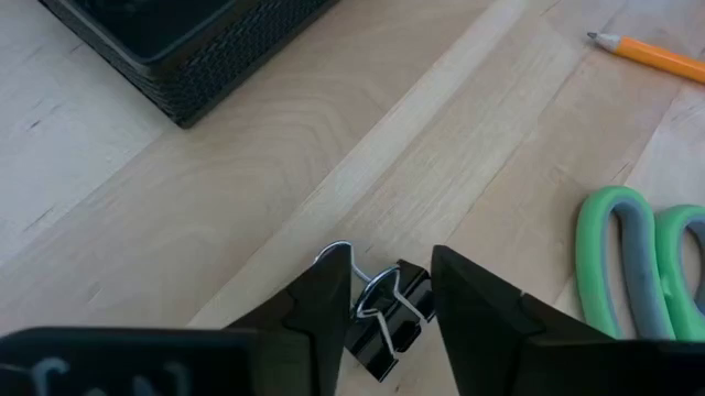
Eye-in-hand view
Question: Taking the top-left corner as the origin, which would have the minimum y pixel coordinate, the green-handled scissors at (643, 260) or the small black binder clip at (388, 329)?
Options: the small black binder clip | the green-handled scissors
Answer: the green-handled scissors

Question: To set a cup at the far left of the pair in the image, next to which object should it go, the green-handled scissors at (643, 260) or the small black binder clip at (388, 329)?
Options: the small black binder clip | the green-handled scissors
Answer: the small black binder clip

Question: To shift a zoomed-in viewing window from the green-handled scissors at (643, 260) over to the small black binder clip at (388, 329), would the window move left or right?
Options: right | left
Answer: left

